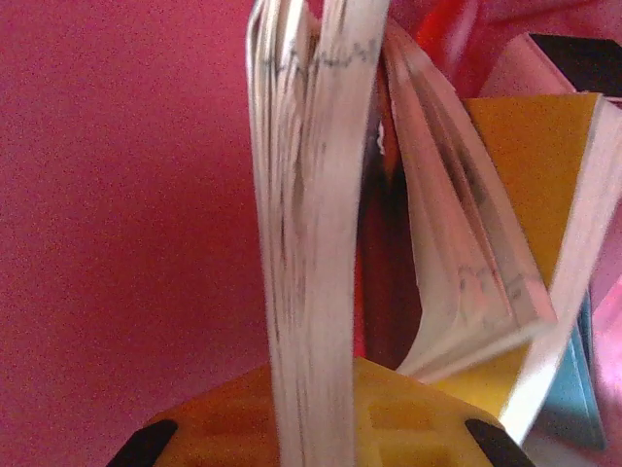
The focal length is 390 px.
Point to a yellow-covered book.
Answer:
(530, 165)

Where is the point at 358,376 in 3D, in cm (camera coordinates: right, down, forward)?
(1.0, 2.8, 7.7)

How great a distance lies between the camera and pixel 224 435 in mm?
59

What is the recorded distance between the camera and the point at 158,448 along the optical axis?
0.055 meters

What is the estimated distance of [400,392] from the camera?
0.071 metres

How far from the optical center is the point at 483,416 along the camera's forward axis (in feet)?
0.207

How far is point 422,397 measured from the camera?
69mm

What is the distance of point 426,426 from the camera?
0.199 ft

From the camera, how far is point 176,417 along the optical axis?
64 mm

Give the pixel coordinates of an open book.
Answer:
(311, 195)

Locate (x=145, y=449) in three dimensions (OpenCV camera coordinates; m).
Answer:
(-0.024, 0.031, 0.055)

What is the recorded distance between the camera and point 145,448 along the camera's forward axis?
0.055 metres
